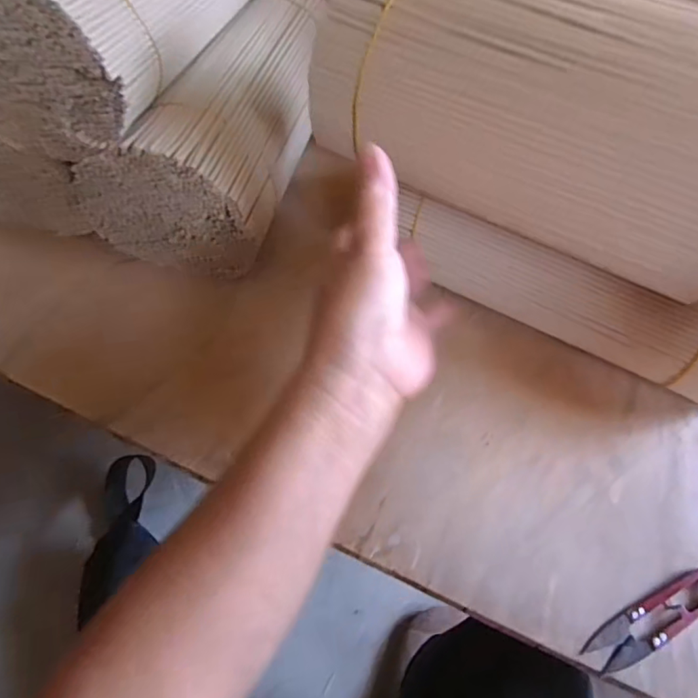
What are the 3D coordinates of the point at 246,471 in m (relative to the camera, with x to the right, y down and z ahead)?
(-0.047, 0.057, 0.240)

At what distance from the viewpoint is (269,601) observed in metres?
0.23

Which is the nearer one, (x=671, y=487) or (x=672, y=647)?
(x=672, y=647)

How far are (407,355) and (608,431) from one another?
0.22 meters

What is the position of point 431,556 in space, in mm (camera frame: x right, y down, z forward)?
(53, 133, 326)

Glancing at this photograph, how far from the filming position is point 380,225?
248mm

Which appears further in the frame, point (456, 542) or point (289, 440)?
point (456, 542)

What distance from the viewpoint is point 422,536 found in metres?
0.33

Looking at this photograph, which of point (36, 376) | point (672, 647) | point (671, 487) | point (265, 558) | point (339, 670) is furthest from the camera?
point (339, 670)

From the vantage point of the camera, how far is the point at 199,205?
382 millimetres

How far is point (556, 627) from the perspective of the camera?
30.4cm

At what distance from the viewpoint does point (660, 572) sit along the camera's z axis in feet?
1.06

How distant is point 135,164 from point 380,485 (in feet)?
0.93

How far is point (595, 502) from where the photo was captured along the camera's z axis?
0.35 metres

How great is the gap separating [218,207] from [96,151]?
0.09 metres

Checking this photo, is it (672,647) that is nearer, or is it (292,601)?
(292,601)

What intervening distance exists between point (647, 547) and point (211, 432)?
1.019 ft

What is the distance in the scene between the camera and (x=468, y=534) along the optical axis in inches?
13.21

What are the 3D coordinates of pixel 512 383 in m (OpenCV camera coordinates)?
(0.130, 0.027, 0.403)

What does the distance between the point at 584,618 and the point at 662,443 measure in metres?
0.15

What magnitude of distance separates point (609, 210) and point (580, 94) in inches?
2.39

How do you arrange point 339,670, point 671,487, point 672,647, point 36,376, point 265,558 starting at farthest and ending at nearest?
point 339,670, point 36,376, point 671,487, point 672,647, point 265,558

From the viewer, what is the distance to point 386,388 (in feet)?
0.80
